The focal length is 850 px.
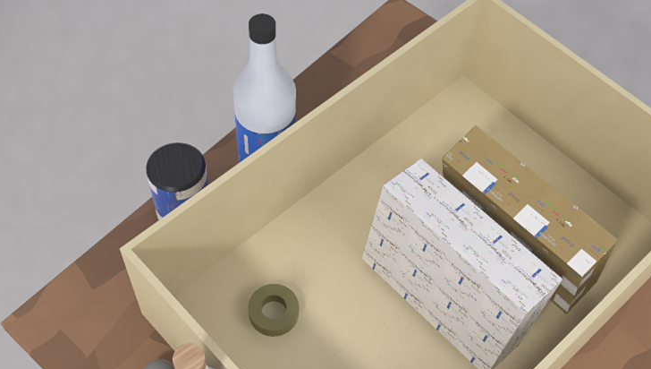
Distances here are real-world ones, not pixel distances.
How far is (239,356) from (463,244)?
1.011ft

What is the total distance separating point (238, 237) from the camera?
1.104m

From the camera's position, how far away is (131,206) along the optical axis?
6.505ft

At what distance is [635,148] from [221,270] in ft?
1.826

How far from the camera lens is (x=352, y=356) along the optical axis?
3.432ft

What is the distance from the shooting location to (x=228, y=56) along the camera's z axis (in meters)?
2.240

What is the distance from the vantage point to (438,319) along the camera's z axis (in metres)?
1.046

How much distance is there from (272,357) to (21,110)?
52.88 inches

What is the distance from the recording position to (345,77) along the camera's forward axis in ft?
4.227

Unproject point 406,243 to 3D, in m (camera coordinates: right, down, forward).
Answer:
(0.096, 0.069, 1.012)

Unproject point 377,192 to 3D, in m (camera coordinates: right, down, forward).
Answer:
(0.072, 0.010, 1.176)

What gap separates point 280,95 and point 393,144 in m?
0.268

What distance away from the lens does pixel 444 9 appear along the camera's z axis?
2.361 metres

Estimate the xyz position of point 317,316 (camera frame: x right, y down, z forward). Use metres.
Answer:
(-0.010, 0.166, 1.073)

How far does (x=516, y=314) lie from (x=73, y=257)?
1.249m

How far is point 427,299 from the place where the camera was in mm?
1041

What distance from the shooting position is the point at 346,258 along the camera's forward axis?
111.9cm
